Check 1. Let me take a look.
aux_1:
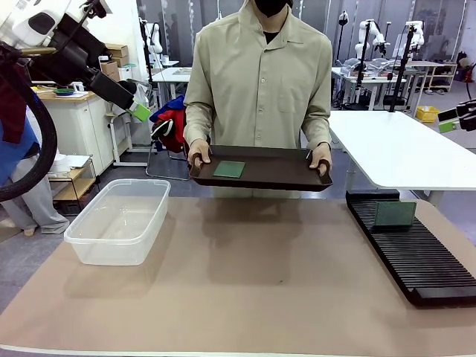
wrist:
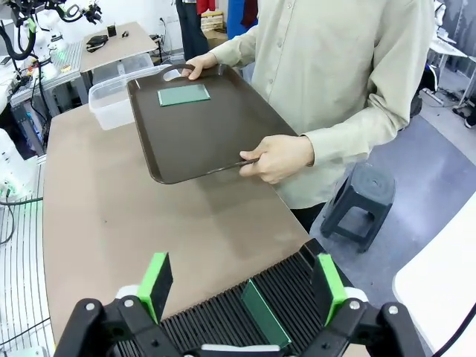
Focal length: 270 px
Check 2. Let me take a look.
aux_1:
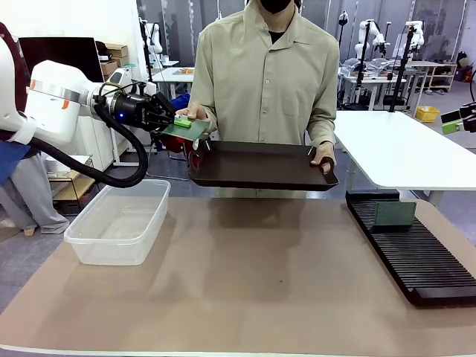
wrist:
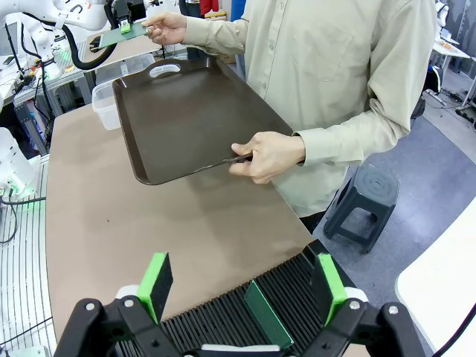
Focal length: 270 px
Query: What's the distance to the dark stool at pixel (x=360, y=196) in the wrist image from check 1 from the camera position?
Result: 1283 mm from the camera.
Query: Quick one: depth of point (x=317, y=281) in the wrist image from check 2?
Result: That's 126 mm.
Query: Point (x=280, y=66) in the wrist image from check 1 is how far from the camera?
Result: Estimated at 543 mm.
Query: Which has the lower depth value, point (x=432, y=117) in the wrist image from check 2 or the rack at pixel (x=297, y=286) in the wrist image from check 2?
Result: Pretty sure it's the rack at pixel (x=297, y=286) in the wrist image from check 2.
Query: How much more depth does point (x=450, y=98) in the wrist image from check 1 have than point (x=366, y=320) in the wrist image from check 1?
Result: The gap is 2896 mm.
